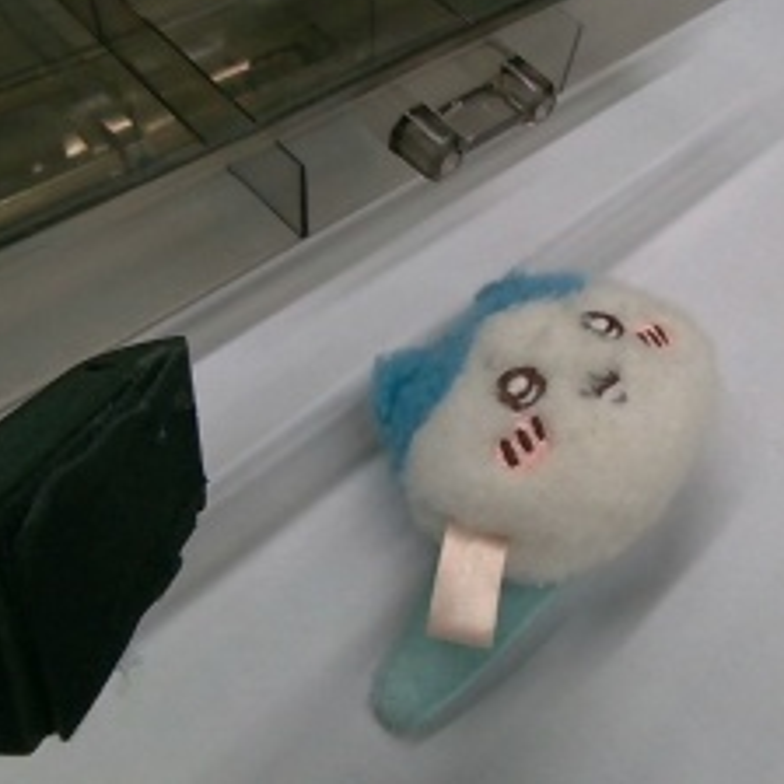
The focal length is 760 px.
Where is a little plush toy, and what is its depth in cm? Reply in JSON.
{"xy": [540, 411], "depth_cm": 12.5}
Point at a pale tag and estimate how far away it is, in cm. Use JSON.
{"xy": [470, 565], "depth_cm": 11.9}
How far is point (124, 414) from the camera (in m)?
0.077
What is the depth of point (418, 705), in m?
0.123
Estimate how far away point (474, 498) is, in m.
0.120
